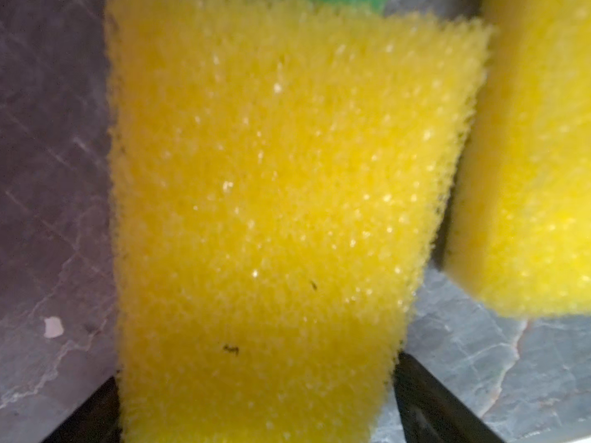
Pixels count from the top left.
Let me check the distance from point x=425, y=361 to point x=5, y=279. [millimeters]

about 140 millimeters

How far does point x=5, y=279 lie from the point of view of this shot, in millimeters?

about 80 millimeters

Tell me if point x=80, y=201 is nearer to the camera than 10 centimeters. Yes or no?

yes

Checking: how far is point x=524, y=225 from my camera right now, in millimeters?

about 67 millimeters

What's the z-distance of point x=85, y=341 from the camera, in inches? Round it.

about 4 inches

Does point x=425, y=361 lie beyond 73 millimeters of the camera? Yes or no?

yes

